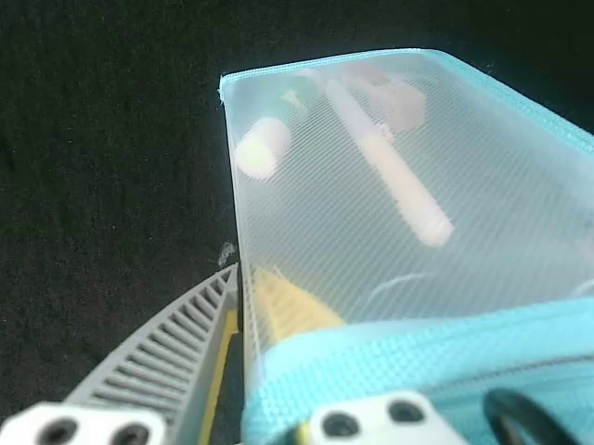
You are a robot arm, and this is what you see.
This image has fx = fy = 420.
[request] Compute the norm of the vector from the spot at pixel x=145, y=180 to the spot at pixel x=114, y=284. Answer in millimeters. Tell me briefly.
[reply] About 72mm apart.
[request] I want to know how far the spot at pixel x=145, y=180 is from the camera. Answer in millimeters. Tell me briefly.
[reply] Maybe 272mm.
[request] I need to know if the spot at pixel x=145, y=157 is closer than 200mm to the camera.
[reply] no
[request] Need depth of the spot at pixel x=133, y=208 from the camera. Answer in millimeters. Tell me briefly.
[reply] 274mm.
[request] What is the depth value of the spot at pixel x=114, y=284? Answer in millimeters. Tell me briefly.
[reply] The camera is 280mm from the spot at pixel x=114, y=284.
